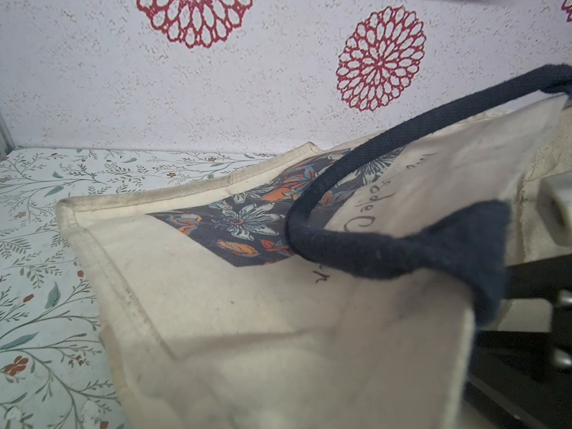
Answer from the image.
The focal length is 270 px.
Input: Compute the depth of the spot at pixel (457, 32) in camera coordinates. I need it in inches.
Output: 22.2
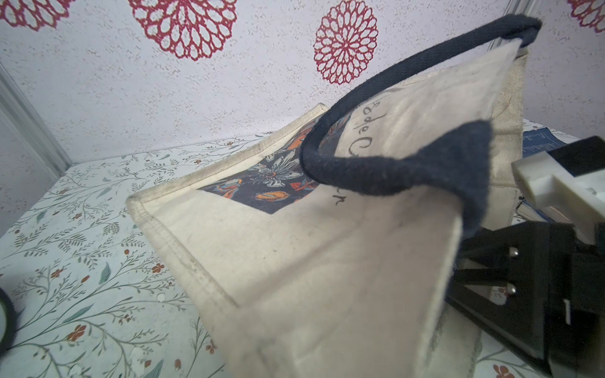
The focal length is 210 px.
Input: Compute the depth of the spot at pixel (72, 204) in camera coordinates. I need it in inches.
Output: 15.3
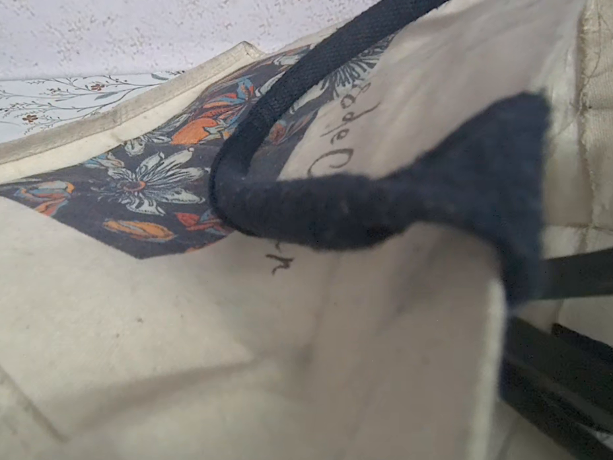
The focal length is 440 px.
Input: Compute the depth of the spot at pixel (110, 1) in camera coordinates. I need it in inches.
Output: 18.4
